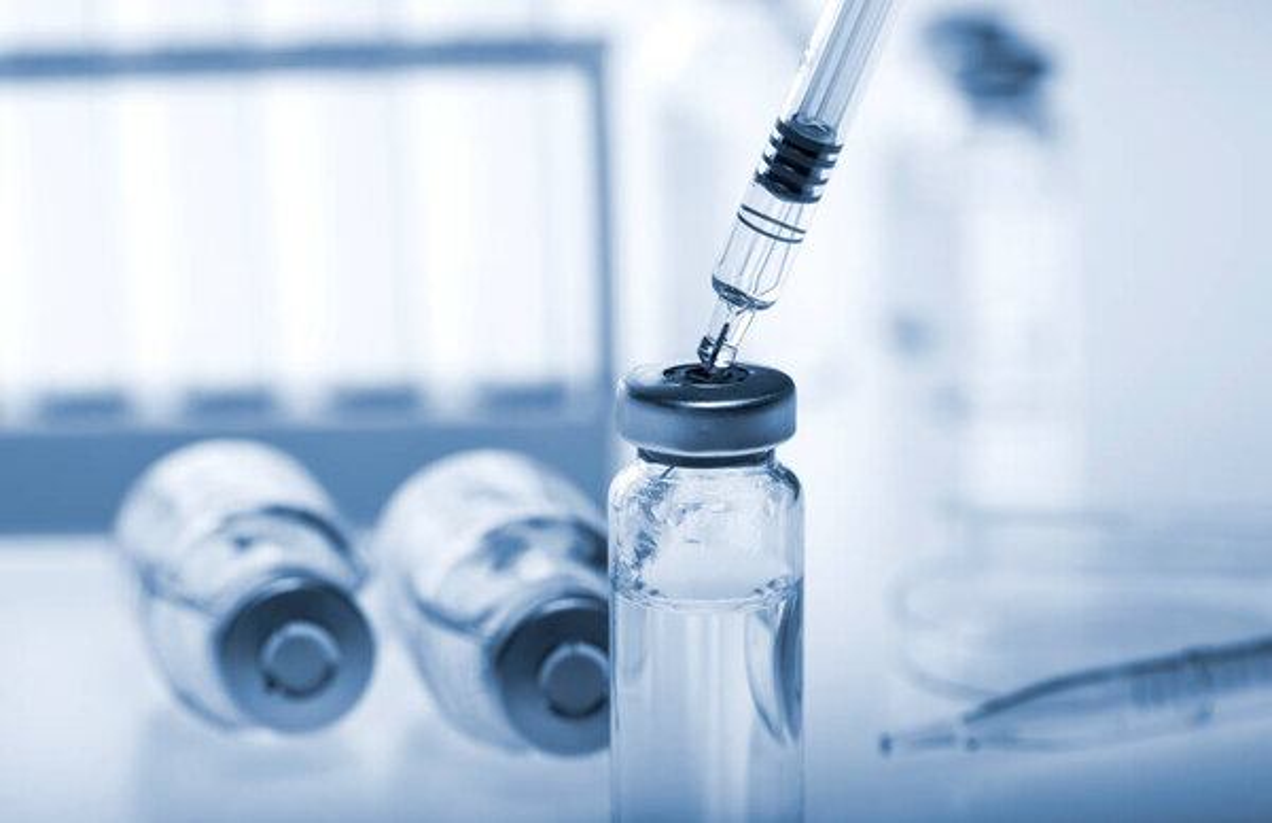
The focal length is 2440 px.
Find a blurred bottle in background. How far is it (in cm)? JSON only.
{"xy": [984, 295], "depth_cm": 44.4}
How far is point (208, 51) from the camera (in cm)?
40.0
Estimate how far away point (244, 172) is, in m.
0.404
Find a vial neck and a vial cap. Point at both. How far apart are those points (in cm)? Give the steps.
Vial neck: at (709, 459), depth ≈ 27.2 cm
Vial cap: at (707, 410), depth ≈ 26.7 cm
Offset across the image ≈ 0.5 cm
Depth offset = 27.2 − 26.7 = 0.5 cm
Distance = √(offset across the image² + depth offset²) = √(0.5² + 0.5²) = 0.7 cm
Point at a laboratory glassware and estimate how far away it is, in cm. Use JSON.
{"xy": [503, 599], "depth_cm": 30.8}
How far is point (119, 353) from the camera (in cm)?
40.5
